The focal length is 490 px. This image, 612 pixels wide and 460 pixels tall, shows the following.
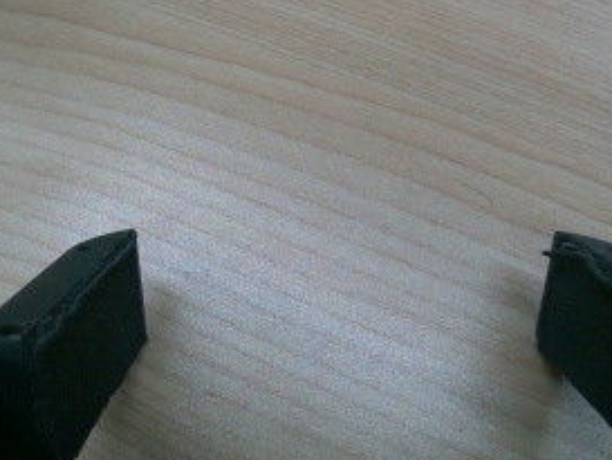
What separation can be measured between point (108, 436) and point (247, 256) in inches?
1.74

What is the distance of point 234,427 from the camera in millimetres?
94

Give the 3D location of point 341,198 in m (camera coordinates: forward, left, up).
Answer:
(0.113, -0.008, 0.007)

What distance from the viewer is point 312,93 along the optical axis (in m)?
0.124

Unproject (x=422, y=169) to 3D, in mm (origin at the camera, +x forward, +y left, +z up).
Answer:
(116, -28, 14)

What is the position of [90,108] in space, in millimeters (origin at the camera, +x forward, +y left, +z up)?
(122, 55, 31)

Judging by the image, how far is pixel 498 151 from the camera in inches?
4.63

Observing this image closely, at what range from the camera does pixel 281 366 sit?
9.8 cm

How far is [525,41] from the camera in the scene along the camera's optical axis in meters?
0.131

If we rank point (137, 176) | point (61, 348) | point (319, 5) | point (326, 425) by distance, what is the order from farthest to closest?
point (319, 5), point (137, 176), point (326, 425), point (61, 348)

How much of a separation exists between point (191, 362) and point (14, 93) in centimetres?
8.5

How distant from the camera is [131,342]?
0.083m

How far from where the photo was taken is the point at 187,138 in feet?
0.390

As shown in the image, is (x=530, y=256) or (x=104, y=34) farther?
(x=104, y=34)

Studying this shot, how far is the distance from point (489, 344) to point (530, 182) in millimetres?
40

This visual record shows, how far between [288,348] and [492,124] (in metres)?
0.074

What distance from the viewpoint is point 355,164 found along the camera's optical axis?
0.381ft

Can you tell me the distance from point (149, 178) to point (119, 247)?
0.134ft

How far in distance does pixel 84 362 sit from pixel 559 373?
88mm

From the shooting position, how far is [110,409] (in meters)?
0.094

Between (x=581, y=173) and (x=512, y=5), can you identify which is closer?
(x=581, y=173)

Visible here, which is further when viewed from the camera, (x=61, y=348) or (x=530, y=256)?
(x=530, y=256)

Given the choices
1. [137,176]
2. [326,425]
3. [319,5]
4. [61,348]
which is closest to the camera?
[61,348]
